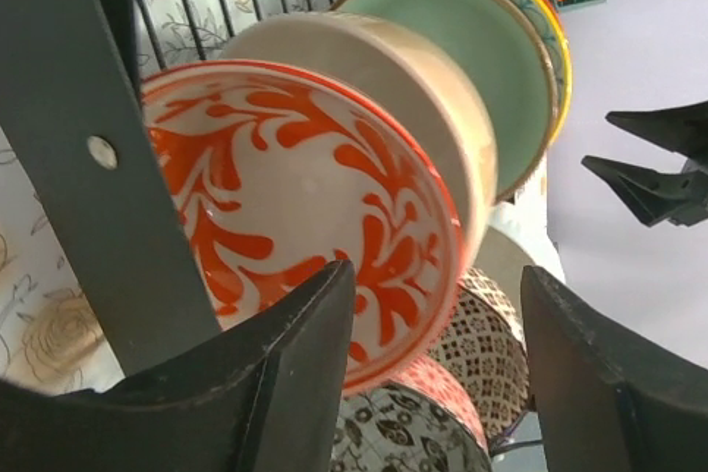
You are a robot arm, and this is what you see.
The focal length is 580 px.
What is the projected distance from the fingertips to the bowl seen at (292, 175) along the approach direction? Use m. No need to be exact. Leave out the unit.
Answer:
0.04
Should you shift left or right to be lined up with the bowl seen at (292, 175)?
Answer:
left
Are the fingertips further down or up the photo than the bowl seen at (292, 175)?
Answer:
down
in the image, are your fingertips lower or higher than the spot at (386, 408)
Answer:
higher
